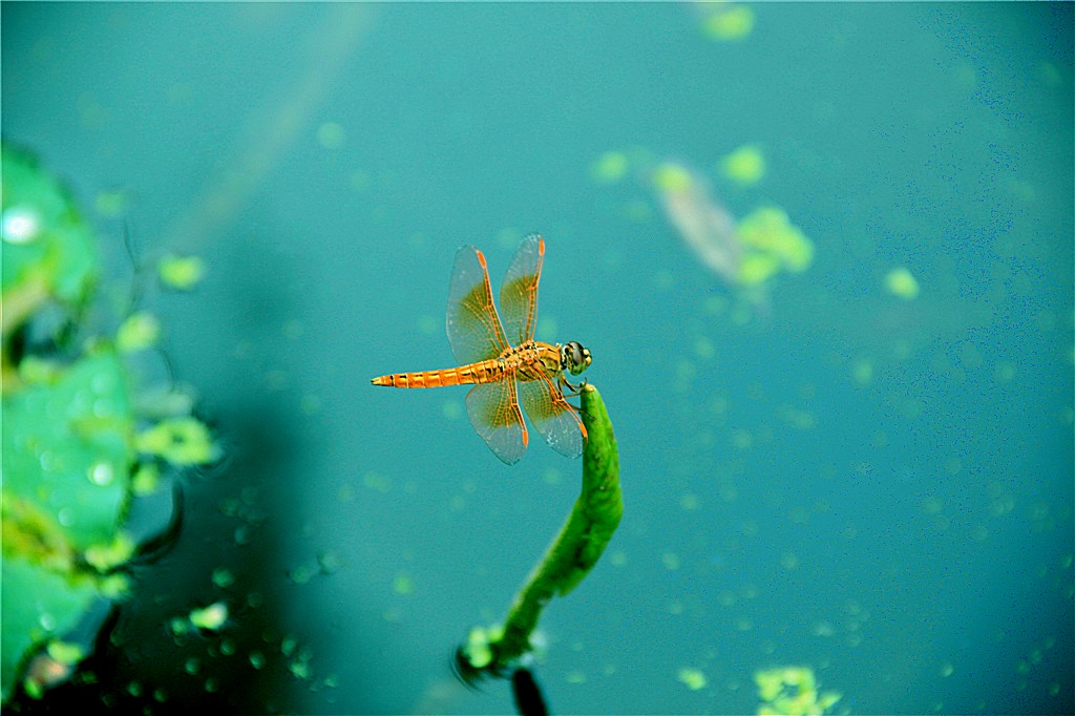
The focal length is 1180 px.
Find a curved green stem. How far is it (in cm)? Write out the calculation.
Location: (559, 552)
Edges: (471, 681), (611, 423)
Apparent size = √((611 - 471)² + (681 - 423)²) = 294 px
True size ≈ 4.1 cm
Depth = focal length × true size / apparent size = 1180 × 4.1 / 294 = 16.5 cm
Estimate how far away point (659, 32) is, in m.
0.20
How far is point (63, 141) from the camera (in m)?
0.20
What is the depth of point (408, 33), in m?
0.20
